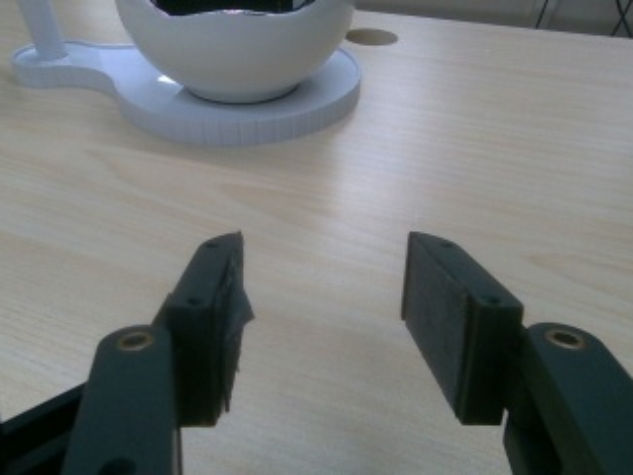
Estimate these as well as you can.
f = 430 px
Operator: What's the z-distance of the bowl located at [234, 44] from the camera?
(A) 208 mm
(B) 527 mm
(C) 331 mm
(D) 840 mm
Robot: A
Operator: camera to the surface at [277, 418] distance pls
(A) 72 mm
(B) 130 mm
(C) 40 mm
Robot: B
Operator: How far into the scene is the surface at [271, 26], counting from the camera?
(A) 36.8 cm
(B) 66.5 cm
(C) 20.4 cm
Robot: C
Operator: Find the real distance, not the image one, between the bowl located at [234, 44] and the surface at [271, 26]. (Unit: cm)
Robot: 2.0 cm
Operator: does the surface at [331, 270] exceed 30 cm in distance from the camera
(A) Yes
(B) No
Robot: B
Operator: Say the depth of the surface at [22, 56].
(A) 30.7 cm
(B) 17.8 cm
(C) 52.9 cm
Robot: A
